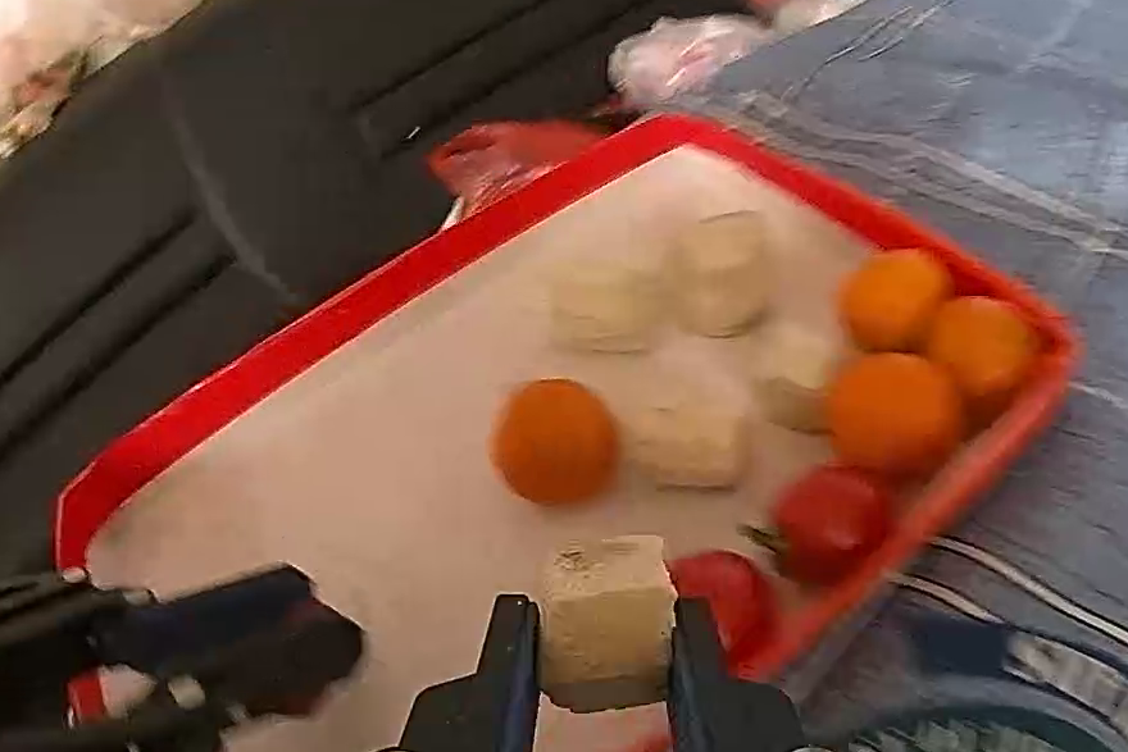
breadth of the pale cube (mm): 20
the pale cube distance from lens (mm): 116
